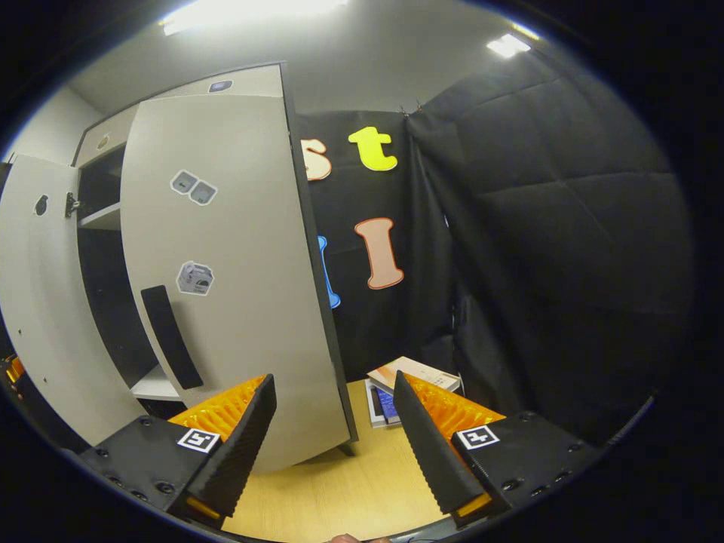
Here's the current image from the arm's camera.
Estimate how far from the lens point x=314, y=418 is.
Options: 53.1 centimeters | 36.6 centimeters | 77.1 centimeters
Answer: 36.6 centimeters
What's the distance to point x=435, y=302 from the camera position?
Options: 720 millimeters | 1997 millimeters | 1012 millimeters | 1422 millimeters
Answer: 1012 millimeters
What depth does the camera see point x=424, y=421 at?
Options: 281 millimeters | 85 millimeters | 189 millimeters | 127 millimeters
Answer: 85 millimeters
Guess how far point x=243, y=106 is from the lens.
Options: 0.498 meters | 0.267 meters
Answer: 0.267 meters
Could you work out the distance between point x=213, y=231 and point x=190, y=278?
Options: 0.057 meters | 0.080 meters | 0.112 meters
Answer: 0.080 meters
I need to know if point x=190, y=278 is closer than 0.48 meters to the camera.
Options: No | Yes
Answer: Yes
